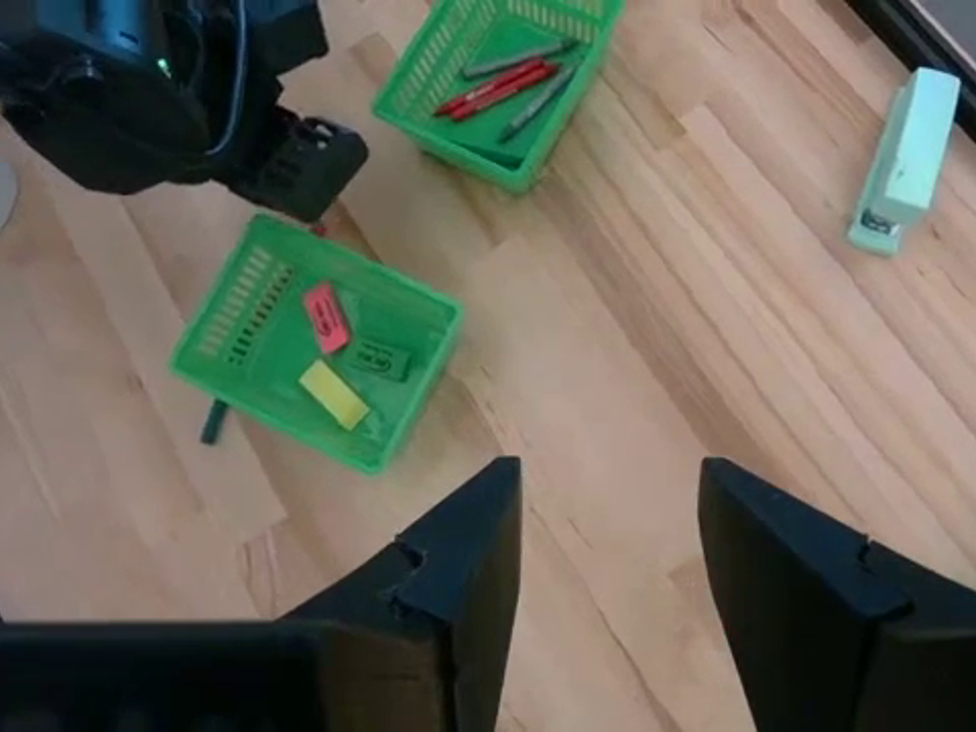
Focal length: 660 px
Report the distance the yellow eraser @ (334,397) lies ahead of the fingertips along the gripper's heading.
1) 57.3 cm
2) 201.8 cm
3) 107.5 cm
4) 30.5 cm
4) 30.5 cm
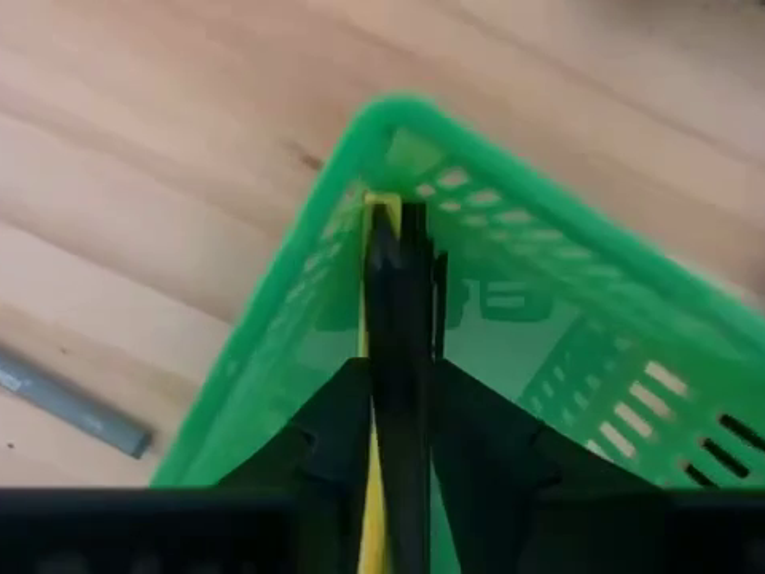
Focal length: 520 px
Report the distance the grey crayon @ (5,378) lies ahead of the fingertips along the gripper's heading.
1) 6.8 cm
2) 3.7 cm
2) 3.7 cm
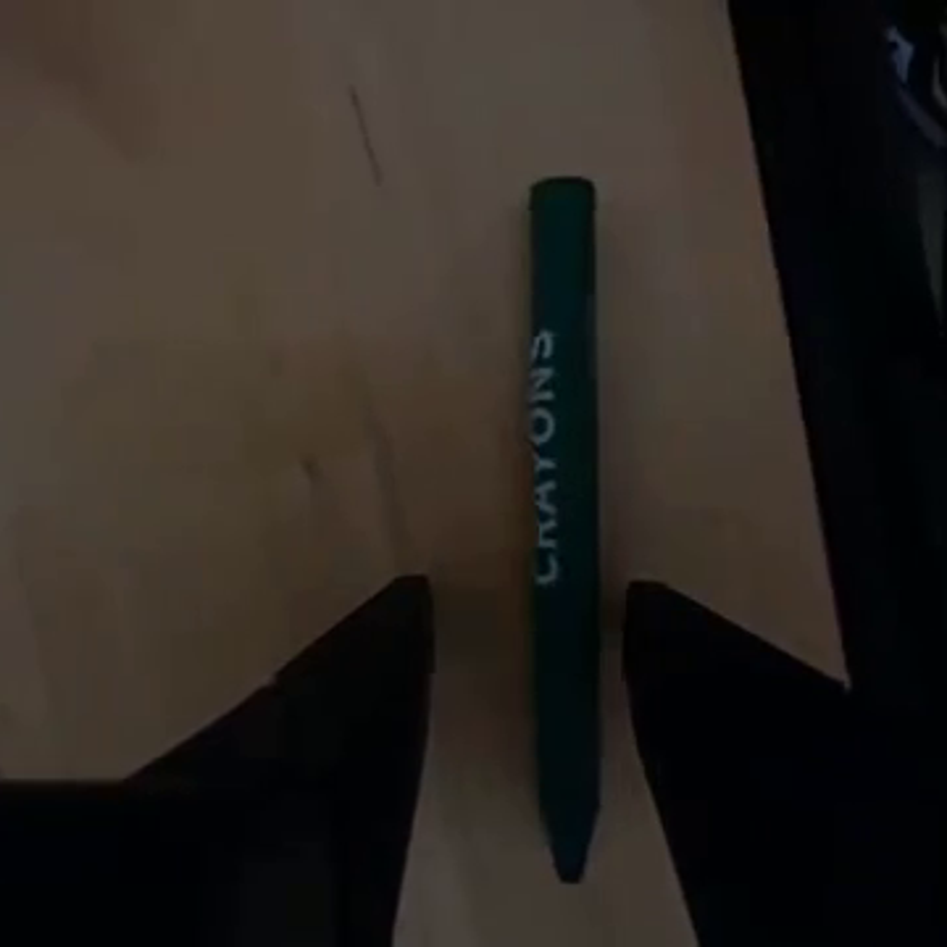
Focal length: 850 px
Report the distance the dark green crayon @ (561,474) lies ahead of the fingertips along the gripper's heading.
0.6 cm.
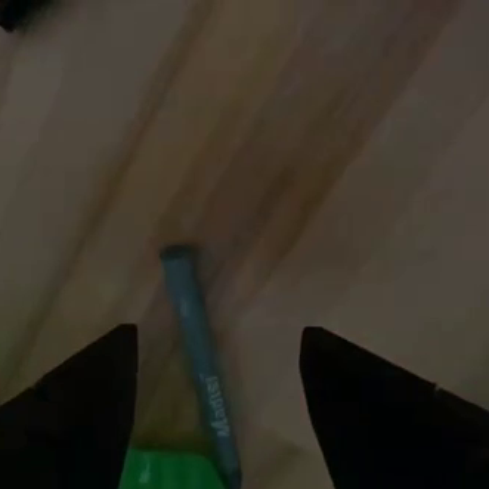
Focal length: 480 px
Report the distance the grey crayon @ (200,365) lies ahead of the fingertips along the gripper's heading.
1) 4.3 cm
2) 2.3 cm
2) 2.3 cm
